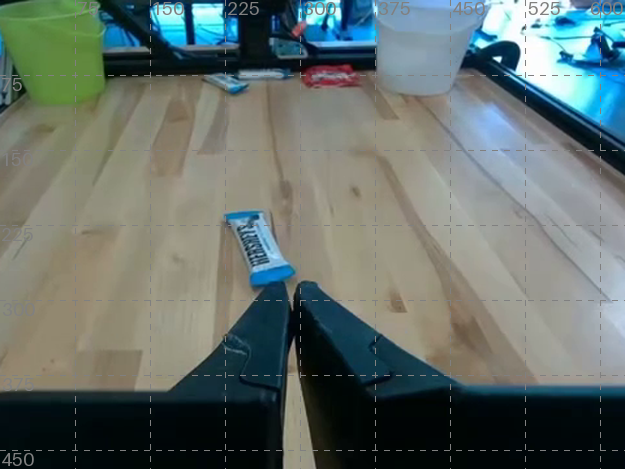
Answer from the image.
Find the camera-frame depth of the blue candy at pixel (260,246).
34 centimeters

